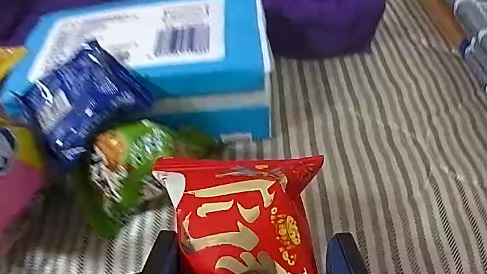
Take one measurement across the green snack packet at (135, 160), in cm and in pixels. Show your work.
Real span: about 4.3 cm
Opposite edges: (111, 128), (164, 198)
Span in pixels = sqrt((164 - 111)^2 + (198 - 128)^2) = 88 px
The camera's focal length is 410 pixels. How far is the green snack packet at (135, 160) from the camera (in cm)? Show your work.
Distance from the camera = focal length * real span / span in pixels = 410 * 4.3 / 88 = 20.0 cm
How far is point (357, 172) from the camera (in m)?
0.224
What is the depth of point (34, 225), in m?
0.209
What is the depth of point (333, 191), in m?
0.217
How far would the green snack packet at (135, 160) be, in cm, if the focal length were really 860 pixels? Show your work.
Distance from the camera = focal length * real span / span in pixels = 860 * 4.3 / 88 = 42.0 cm
